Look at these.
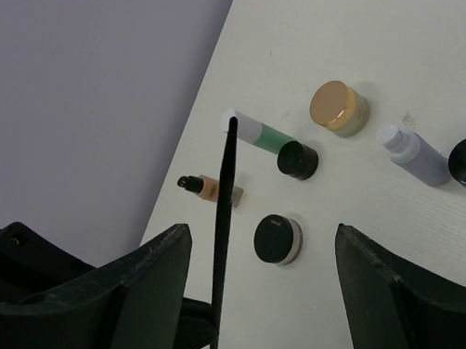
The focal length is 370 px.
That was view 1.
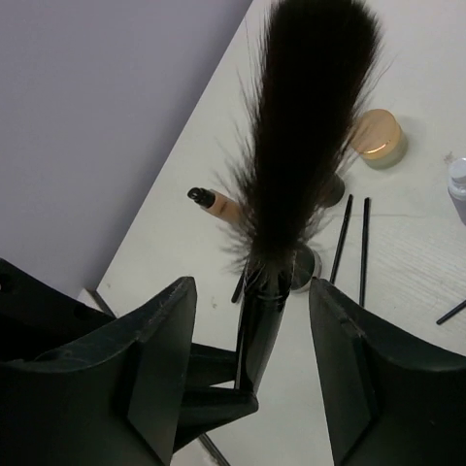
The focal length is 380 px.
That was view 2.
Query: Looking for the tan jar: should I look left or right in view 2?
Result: right
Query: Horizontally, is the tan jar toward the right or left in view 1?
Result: right
